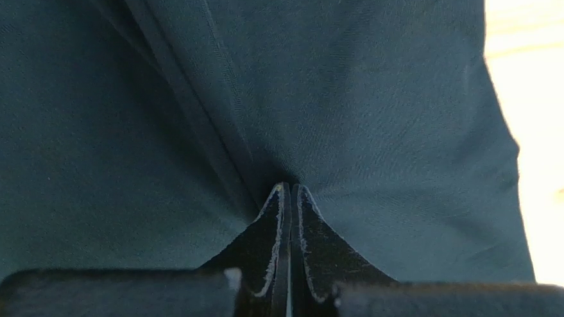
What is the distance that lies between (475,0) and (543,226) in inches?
6.54

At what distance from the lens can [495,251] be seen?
0.795 feet

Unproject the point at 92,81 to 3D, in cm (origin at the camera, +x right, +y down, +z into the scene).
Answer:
(-5.7, -2.3, 12.5)

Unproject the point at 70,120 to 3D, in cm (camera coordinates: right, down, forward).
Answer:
(-6.4, -1.2, 12.8)

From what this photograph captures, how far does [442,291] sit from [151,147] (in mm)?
122

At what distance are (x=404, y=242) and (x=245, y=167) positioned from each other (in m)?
0.102

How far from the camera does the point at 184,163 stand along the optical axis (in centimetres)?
14.7

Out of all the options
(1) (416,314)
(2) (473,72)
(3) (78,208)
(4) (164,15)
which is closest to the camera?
(1) (416,314)

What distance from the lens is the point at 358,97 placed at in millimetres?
156

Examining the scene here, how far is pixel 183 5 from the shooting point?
4.79 inches

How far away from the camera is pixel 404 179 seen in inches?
7.20

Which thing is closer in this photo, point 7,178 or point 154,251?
point 7,178

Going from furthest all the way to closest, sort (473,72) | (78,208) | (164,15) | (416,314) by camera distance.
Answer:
1. (473,72)
2. (78,208)
3. (164,15)
4. (416,314)

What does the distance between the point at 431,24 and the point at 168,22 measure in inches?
3.71

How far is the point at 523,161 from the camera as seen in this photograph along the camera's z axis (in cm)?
21.0

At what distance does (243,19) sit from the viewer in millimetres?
132

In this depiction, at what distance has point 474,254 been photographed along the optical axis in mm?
238

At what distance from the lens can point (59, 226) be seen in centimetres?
14.4

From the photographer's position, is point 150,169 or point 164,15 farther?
point 150,169

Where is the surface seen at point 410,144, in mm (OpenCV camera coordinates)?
(54, -6, 172)

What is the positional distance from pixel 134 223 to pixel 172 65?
2.36 inches

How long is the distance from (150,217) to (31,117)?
51 mm

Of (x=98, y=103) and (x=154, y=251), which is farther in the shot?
(x=154, y=251)
